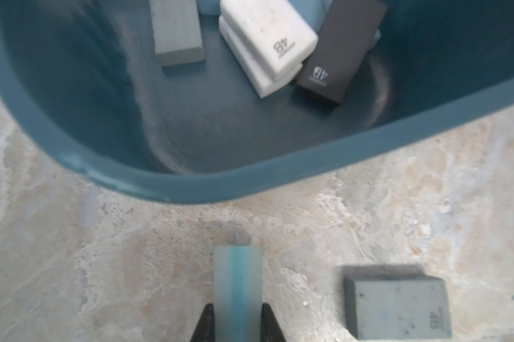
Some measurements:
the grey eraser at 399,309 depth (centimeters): 9.8
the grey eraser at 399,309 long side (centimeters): 4.6
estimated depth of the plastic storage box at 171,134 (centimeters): 11.1
